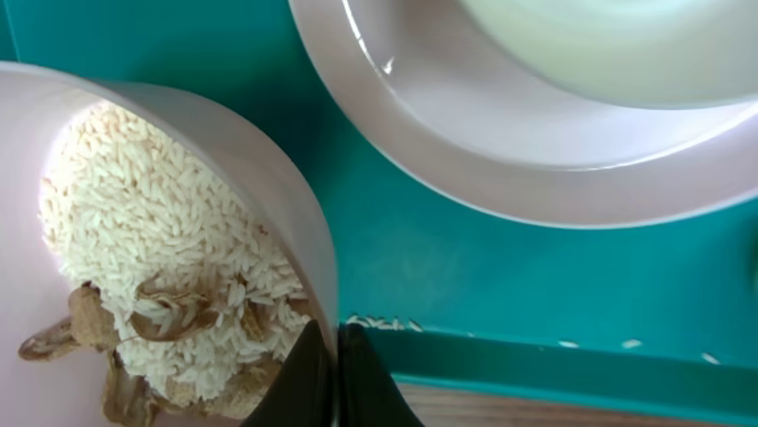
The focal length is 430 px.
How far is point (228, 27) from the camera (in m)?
0.16
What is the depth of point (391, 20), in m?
0.14
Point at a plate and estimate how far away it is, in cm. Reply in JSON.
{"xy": [553, 159], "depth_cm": 14.6}
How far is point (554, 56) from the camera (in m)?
0.10
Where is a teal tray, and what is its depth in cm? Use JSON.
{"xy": [170, 16], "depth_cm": 15.9}
